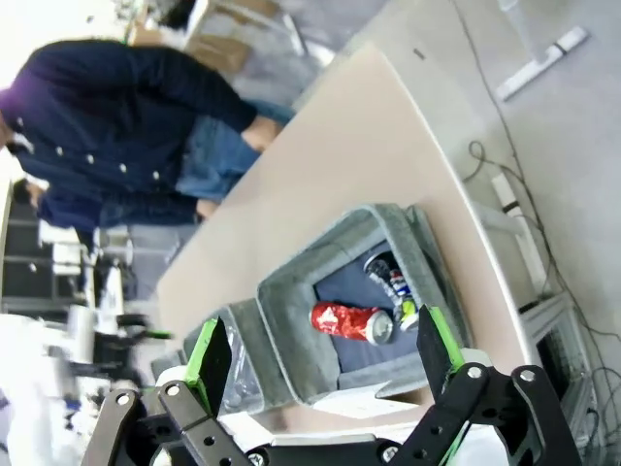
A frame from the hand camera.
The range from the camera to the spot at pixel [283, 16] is 2.218 m.
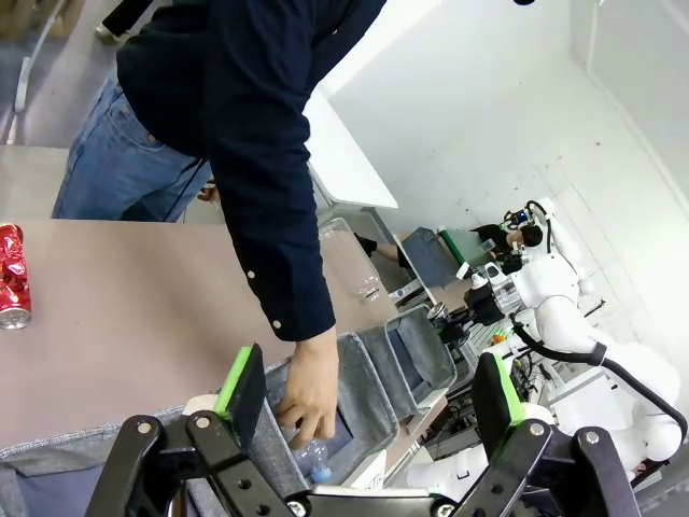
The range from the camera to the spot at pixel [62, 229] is 0.482 m.
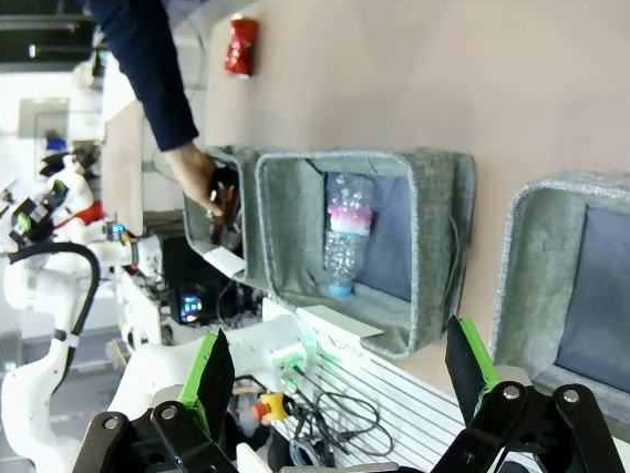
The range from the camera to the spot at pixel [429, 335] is 0.431 m.
